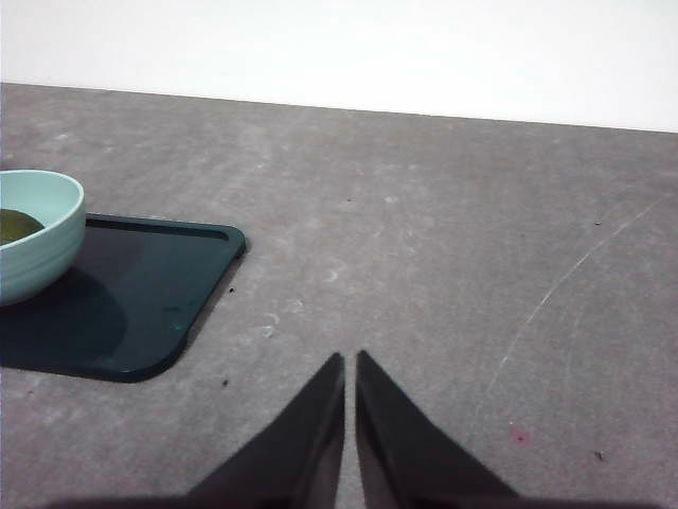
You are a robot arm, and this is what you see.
Between the spot at pixel x=31, y=25 and the spot at pixel x=168, y=155, the one closer to the camera is the spot at pixel x=168, y=155.
The segment joining the spot at pixel x=402, y=31 and the spot at pixel x=163, y=118 has a length of 0.339 metres.
From the lens, the spot at pixel x=402, y=31 is about 0.633 metres away.
The spot at pixel x=336, y=343 is at a depth of 0.296 metres.
The spot at pixel x=163, y=118 lies at roughly 0.647 metres from the camera.
The Euclidean distance from the spot at pixel x=31, y=25 to the spot at pixel x=25, y=417 measures 0.702 metres.
